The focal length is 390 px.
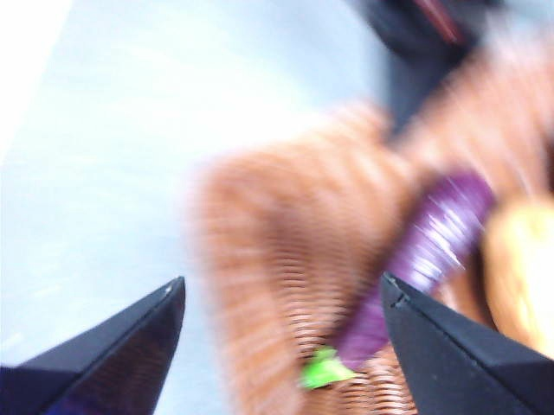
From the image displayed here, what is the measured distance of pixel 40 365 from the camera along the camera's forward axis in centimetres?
6.5

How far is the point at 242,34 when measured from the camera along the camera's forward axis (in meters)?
0.472

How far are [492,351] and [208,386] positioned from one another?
5.1 centimetres

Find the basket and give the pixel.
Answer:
(277, 260)

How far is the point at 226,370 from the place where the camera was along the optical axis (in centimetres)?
8.4

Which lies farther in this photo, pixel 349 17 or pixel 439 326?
pixel 349 17

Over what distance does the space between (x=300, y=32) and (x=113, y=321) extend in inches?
17.04

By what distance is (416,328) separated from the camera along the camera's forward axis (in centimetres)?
9.2

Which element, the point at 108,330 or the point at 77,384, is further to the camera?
the point at 108,330

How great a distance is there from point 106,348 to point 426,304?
2.69 inches

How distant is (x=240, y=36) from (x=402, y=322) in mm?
448

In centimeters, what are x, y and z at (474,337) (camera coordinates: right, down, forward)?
(3.6, 2.5, 7.5)

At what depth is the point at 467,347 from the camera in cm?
7.2

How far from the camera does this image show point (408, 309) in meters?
0.095

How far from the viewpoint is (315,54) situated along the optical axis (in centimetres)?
43.7

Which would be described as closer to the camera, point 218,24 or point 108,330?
point 108,330

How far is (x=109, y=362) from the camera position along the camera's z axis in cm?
7.1

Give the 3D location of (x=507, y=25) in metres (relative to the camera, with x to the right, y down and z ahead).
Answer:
(0.211, -0.173, 0.371)
